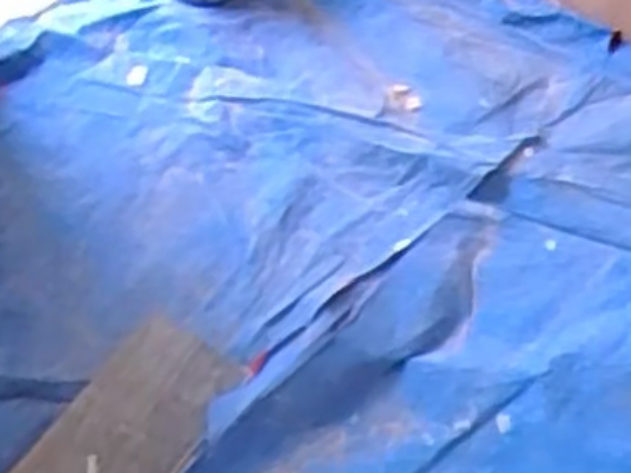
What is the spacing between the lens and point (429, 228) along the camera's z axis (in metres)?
1.752

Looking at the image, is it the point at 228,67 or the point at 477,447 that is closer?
the point at 477,447

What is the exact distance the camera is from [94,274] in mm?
1691

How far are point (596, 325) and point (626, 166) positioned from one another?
30.5 centimetres

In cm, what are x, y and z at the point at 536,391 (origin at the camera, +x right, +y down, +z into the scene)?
(31.8, 22.4, 159.3)

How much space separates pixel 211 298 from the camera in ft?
5.468

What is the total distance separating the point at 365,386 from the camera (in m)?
1.589

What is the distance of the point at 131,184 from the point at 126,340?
26.7cm

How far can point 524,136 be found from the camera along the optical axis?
72.62 inches

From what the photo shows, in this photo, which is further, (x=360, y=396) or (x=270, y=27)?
(x=270, y=27)

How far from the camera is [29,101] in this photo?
71.07 inches

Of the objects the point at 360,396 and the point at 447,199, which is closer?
the point at 360,396

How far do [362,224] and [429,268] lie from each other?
0.127 meters

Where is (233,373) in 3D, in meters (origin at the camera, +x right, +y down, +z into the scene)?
(-0.116, 0.196, 1.613)

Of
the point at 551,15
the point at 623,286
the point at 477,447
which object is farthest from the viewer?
the point at 551,15

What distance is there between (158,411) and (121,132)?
48.0cm

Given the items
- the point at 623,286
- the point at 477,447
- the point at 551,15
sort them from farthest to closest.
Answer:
the point at 551,15
the point at 623,286
the point at 477,447

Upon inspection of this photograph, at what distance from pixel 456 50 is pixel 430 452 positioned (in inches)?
29.29

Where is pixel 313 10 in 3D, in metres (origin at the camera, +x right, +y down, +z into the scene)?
(-0.003, -0.404, 1.983)

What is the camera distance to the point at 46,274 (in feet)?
5.514

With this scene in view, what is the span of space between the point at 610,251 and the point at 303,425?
57.7 centimetres

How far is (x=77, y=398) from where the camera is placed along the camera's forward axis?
157.3 cm

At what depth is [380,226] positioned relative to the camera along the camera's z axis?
1.752 meters
